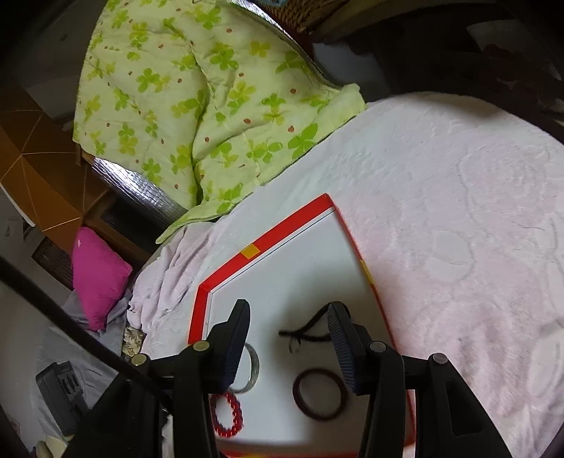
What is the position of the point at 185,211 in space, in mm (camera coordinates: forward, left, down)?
(911, 459, -172)

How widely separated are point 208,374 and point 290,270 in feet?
0.654

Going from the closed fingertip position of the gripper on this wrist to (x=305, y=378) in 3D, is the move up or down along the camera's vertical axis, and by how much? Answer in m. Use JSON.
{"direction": "down", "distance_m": 0.080}

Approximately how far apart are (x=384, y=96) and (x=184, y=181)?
86.9 cm

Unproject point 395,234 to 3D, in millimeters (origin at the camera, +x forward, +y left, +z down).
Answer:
(200, -111, -15)

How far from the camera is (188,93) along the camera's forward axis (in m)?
0.543

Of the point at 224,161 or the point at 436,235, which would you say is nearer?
the point at 436,235

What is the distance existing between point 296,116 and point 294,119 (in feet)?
0.041

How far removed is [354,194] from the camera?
0.899ft

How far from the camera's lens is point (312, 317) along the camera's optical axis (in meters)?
0.204

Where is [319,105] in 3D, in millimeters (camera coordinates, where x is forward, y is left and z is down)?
(527, -97, -418)

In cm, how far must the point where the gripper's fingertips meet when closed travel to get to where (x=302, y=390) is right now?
9.7

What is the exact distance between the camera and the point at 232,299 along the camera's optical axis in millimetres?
310

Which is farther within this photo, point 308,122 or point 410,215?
point 308,122

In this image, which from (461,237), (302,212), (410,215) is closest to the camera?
(461,237)

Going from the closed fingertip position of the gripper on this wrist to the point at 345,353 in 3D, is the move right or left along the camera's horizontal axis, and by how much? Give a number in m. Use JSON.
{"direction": "right", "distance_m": 0.023}

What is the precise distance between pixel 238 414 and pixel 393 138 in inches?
16.95

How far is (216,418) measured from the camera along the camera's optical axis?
19.4 cm

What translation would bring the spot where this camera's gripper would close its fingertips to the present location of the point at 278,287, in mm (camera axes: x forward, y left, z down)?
(131, 10, 11)

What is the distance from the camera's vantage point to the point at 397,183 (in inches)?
9.14

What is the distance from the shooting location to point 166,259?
0.519 m

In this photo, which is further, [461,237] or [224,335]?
[461,237]

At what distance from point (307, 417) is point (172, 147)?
82.9 cm

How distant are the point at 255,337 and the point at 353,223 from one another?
6.97 inches

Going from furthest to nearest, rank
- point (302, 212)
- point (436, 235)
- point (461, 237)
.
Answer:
point (302, 212), point (436, 235), point (461, 237)

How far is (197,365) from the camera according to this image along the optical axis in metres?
0.065

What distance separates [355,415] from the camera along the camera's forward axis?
123 millimetres
